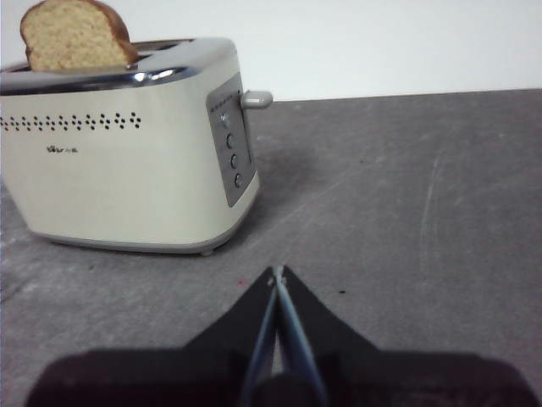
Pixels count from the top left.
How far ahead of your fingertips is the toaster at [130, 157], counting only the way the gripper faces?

About 0.207 metres.

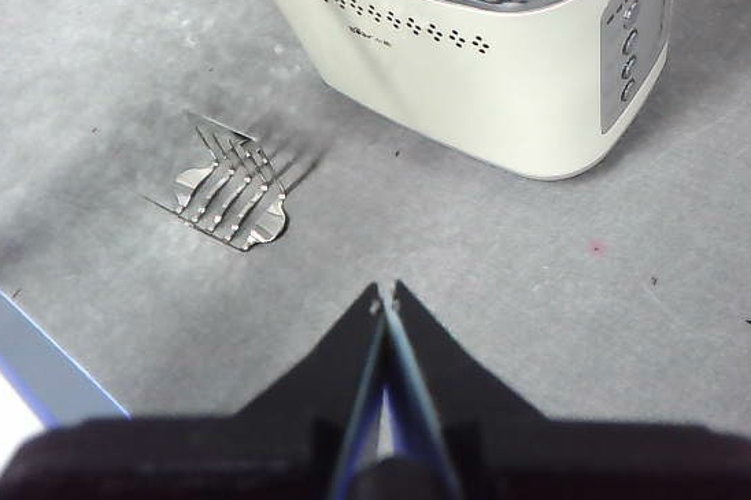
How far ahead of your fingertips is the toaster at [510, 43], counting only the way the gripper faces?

About 0.196 metres.

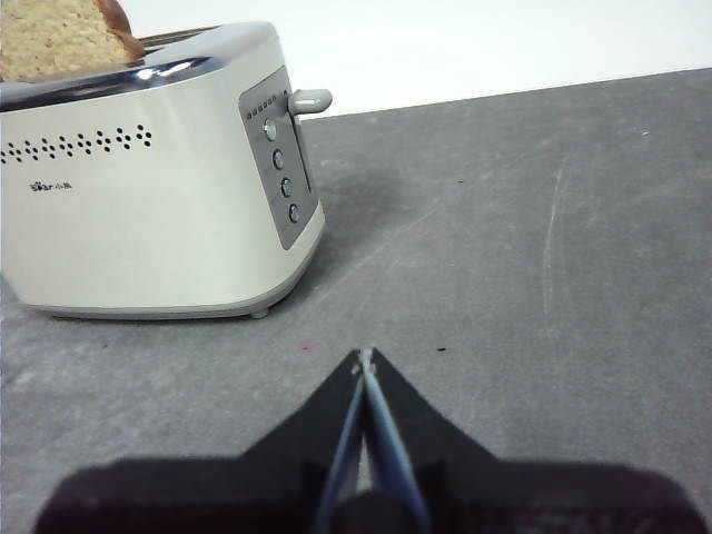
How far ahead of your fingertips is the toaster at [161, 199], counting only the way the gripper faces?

About 0.202 metres.

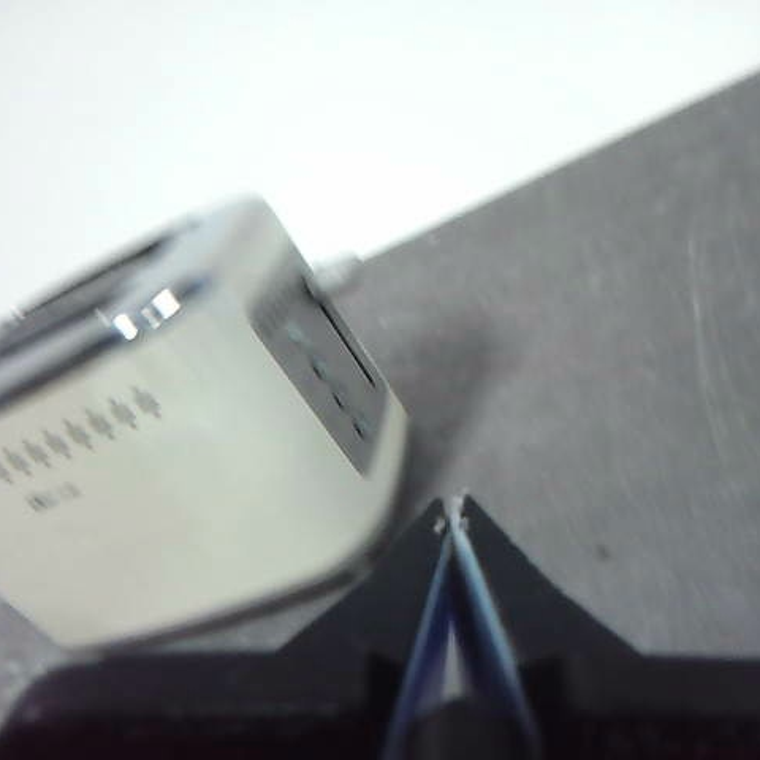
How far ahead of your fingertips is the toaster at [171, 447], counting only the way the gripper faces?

About 0.197 metres.

